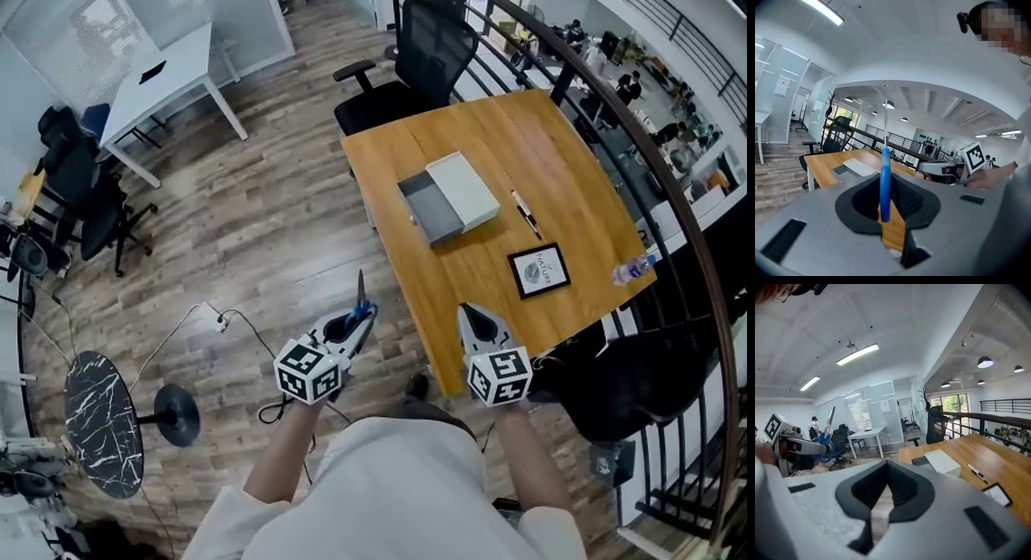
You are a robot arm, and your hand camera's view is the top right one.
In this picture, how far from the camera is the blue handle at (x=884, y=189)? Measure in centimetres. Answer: Approximately 8 cm
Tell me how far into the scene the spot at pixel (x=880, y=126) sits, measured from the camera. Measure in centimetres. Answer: Approximately 749 cm
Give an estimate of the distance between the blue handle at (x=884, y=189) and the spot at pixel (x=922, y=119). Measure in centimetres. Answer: Approximately 683 cm
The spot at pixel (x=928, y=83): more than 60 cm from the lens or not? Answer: Yes
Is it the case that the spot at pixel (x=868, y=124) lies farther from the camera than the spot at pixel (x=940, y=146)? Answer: Yes
